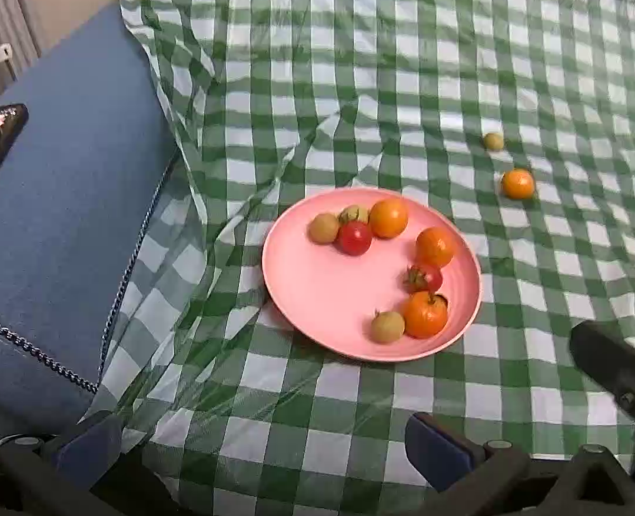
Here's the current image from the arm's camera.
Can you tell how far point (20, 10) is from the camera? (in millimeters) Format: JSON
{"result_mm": 702}
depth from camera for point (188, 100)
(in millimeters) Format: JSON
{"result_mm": 466}
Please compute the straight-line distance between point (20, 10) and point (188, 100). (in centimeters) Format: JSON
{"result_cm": 68.3}
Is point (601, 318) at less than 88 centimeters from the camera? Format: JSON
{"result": true}
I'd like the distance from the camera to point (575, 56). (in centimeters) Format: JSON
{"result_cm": 54.2}
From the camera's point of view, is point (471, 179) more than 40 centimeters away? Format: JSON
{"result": true}
